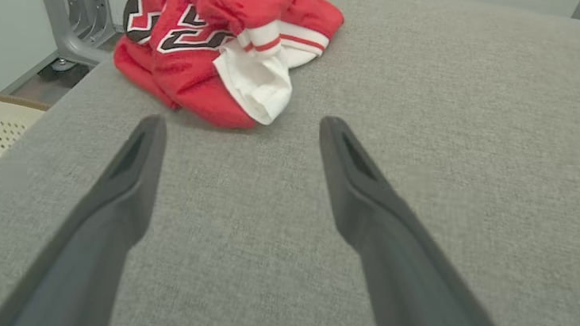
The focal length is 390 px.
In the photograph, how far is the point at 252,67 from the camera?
9.29 inches

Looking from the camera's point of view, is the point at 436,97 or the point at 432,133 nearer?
the point at 432,133

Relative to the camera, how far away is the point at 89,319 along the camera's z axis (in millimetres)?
64

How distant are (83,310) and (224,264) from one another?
0.136 m

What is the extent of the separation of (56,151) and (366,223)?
0.226 metres

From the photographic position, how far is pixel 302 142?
0.817ft

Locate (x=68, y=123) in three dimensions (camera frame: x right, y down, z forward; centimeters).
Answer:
(-15.7, -2.7, 25.4)

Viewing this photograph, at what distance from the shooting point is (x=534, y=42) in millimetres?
370

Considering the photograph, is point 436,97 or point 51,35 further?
point 51,35

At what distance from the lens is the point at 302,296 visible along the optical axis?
0.628 ft

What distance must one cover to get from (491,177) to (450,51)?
142mm

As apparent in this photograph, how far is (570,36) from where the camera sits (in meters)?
0.391

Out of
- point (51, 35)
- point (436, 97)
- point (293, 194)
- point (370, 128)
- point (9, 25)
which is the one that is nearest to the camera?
point (293, 194)

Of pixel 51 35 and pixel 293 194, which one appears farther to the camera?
pixel 51 35

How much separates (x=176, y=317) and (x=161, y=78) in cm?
14.2

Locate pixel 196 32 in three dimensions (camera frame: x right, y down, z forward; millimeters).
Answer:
(-63, -89, 249)

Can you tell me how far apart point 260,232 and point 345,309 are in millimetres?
53

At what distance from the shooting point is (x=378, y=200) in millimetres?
81

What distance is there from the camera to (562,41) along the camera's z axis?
376 millimetres

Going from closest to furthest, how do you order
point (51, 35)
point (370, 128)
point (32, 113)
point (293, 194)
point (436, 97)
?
point (293, 194)
point (370, 128)
point (436, 97)
point (32, 113)
point (51, 35)

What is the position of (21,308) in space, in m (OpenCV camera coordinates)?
(-0.040, 0.022, 0.055)

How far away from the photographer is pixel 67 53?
765 mm

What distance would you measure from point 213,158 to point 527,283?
0.557 ft
